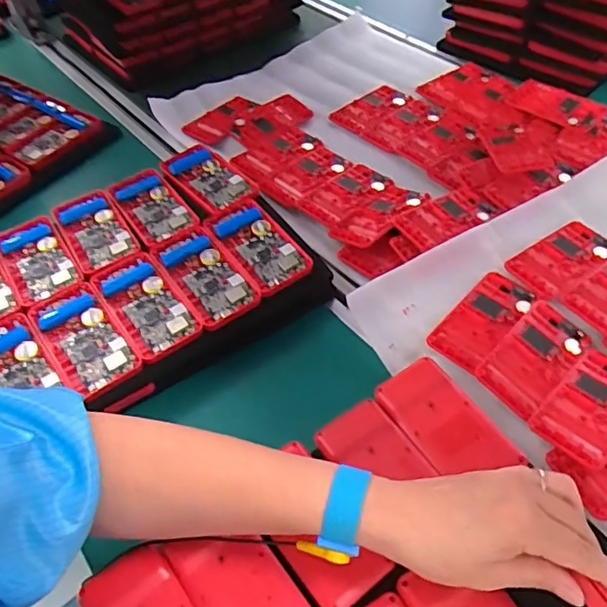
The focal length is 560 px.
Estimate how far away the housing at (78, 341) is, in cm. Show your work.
Endpoints: (62, 294), (119, 384)
Physical size ≈ 9.6 cm
Size in pixels = √((119 - 62)² + (384 - 294)²) = 107 px
Depth = focal length · physical size / size in pixels = 560 · 9.6 / 107 = 50.2 cm
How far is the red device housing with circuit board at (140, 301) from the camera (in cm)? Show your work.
Endpoints: (121, 262), (179, 348)
Physical size ≈ 9.7 cm
Size in pixels = √((179 - 121)² + (348 - 262)²) = 104 px
Depth = focal length · physical size / size in pixels = 560 · 9.7 / 104 = 52.2 cm
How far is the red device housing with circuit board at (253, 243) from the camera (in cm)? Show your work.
Endpoints: (235, 210), (293, 283)
Physical size ≈ 9.4 cm
Size in pixels = √((293 - 235)² + (283 - 210)²) = 93 px
Depth = focal length · physical size / size in pixels = 560 · 9.4 / 93 = 56.6 cm
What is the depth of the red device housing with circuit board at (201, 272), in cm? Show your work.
Endpoints: (179, 239), (236, 318)
Physical size ≈ 9.5 cm
Size in pixels = √((236 - 179)² + (318 - 239)²) = 97 px
Depth = focal length · physical size / size in pixels = 560 · 9.5 / 97 = 54.8 cm
